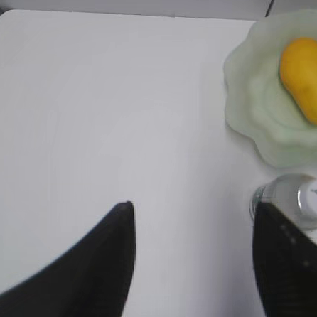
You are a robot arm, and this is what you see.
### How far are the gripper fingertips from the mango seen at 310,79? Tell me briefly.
36.1 centimetres in a straight line.

